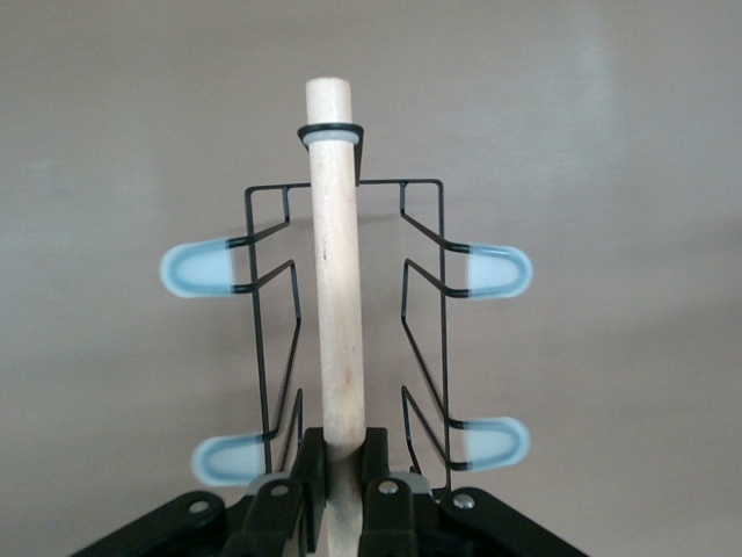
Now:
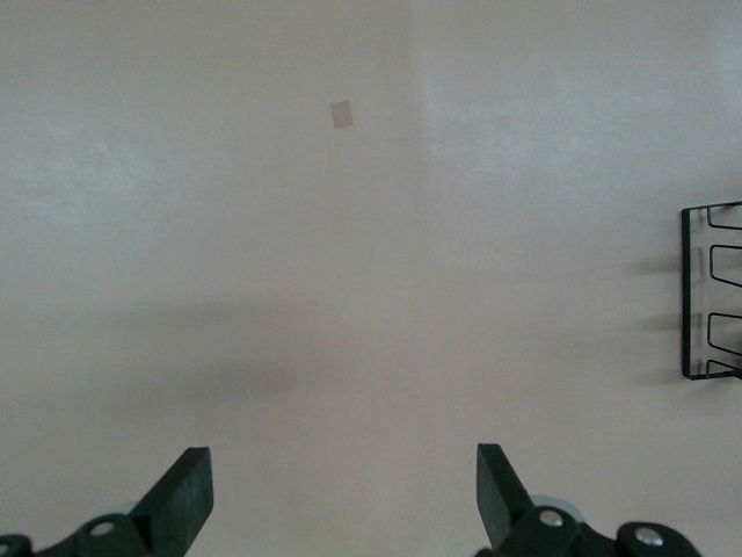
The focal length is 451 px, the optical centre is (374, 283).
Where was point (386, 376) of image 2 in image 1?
hidden
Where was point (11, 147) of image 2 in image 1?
out of view
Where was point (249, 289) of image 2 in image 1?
out of view
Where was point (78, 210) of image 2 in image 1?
out of view
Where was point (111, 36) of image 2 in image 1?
out of view
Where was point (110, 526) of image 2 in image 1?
on the gripper
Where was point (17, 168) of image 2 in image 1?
out of view
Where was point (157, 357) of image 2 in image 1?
out of view
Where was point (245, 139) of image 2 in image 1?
out of view
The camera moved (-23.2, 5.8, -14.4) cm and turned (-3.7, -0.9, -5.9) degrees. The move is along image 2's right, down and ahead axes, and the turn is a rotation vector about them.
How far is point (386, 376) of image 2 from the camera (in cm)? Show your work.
Match in image 1: hidden, so can't triangulate
Depth ~ 59.6 cm
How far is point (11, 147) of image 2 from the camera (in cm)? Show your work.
Match in image 1: out of view, so can't triangulate
Depth ~ 55.1 cm
